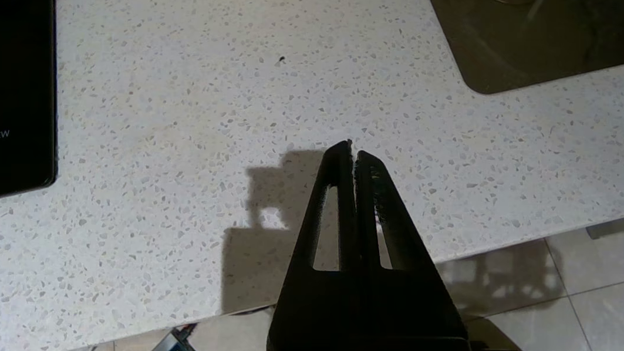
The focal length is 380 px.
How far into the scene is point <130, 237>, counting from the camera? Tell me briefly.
The depth is 251 mm.
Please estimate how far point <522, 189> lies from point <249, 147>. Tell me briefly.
My estimate is 186 mm.
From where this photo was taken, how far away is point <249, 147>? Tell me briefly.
It's roughly 270 mm from the lens.
